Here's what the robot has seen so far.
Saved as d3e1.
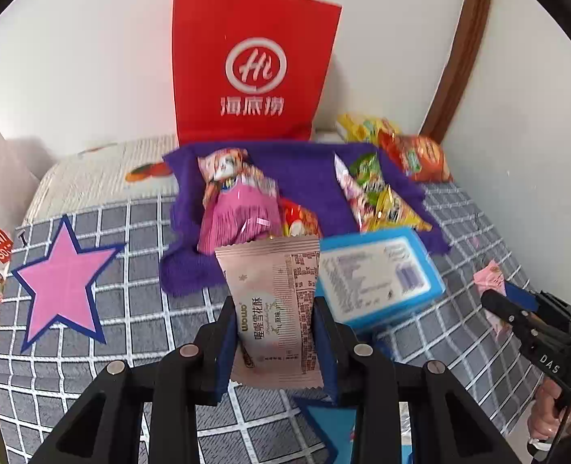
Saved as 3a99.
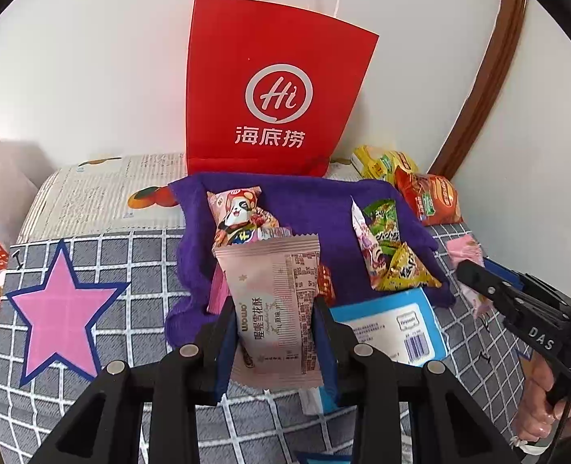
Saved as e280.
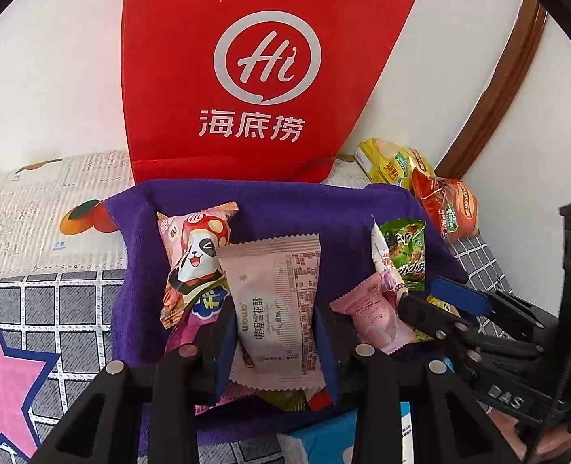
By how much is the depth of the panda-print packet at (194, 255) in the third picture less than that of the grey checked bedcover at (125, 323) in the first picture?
4.5 cm.

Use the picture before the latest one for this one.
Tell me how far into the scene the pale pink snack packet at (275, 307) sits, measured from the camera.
11.1 cm.

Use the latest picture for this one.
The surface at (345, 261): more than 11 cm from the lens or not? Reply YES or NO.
YES.

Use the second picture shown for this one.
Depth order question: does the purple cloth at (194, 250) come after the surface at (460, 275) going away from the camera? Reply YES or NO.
YES.

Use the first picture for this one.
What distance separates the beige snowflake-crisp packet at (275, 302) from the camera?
11.0 cm.

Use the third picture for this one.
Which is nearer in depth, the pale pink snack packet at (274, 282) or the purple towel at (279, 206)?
The pale pink snack packet.

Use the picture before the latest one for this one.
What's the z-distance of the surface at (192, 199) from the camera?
29.2 cm.

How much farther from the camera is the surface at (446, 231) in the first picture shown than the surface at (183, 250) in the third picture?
21.0 cm.

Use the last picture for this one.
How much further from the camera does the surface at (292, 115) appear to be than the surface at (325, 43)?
5.3 cm.

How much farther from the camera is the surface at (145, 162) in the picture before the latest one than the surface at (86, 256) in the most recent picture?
19.5 cm.

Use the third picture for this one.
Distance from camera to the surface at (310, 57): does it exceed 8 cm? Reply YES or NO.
YES.

